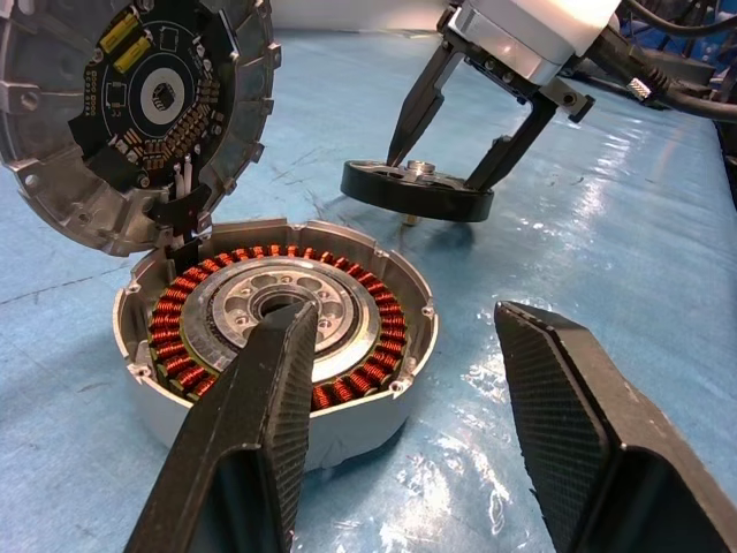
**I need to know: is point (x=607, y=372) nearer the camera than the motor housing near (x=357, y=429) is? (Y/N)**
Y

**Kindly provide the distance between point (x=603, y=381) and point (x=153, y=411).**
The distance separating point (x=603, y=381) and point (x=153, y=411) is roughly 100 millimetres.

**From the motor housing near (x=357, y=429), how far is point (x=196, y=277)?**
A string stretched from the motor housing near (x=357, y=429) to point (x=196, y=277) would measure 76 millimetres.

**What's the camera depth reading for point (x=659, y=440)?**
From where the picture was taken, point (x=659, y=440) is about 61 millimetres away.

